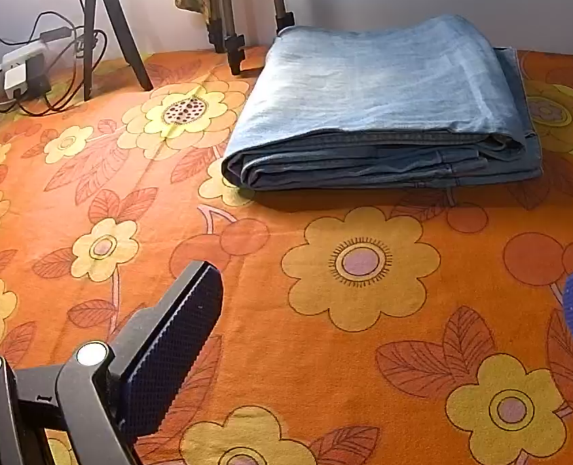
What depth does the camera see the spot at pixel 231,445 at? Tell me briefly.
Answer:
It's roughly 21.5 cm from the lens.
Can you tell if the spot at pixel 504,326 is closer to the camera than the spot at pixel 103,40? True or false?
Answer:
true
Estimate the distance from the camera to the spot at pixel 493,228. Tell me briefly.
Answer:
The camera is 28.8 cm from the spot at pixel 493,228.
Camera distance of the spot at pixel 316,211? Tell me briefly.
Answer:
I'd say 32.8 cm.
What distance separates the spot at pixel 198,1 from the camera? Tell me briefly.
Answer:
I'd say 51.0 cm.
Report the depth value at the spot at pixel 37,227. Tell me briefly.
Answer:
Roughly 36.3 cm.
